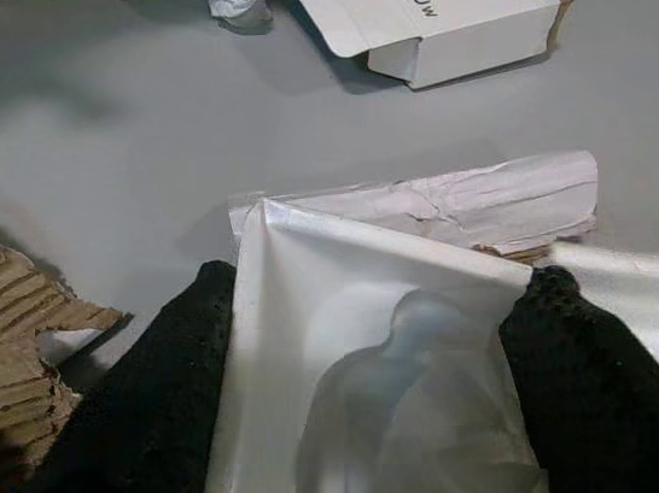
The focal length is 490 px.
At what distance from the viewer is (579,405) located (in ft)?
0.226

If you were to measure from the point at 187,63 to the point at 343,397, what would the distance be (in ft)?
0.445

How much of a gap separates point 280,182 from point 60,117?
7.4cm

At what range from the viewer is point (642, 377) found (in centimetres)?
6.4

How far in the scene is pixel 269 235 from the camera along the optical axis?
9.4 centimetres

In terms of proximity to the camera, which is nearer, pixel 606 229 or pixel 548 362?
pixel 548 362

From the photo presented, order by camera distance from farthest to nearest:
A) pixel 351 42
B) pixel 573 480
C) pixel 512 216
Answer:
pixel 351 42 > pixel 512 216 > pixel 573 480

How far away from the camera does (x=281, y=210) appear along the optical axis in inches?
3.70

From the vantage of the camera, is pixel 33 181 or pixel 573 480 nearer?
pixel 573 480

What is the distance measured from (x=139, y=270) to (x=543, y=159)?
0.107 meters

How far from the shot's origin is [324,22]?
0.165 meters

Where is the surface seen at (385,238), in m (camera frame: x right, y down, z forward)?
(0.011, -0.001, 0.095)

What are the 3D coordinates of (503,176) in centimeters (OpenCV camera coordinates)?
(4.4, -1.8, 12.1)

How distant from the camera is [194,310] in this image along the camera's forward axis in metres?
0.077

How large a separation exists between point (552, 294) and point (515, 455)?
0.031 m

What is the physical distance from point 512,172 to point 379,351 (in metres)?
0.058

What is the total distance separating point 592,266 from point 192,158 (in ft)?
0.370

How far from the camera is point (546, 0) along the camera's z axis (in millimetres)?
179

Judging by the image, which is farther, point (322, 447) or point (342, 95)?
point (342, 95)

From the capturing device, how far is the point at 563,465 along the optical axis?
0.230ft

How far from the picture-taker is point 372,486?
0.298 feet

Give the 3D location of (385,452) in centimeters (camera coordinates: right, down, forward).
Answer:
(1.1, 4.0, 9.4)

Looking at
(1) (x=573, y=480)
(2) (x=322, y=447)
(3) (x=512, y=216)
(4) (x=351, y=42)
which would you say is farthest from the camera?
(4) (x=351, y=42)
